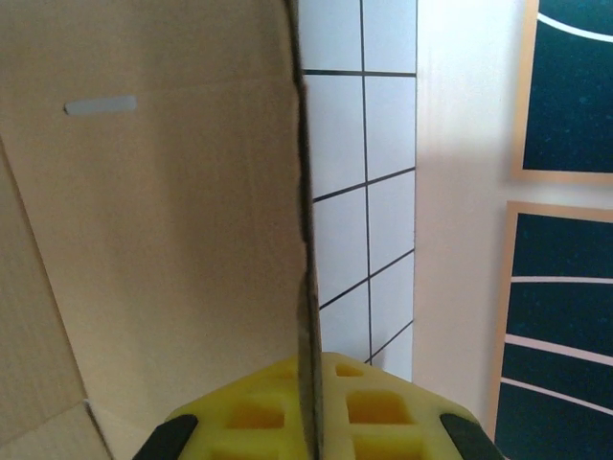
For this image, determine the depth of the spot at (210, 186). 11.5 centimeters
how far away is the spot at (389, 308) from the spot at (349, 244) 12.4 centimeters
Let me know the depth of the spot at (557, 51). 31.9 centimeters
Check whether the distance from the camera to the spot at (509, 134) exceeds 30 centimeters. yes
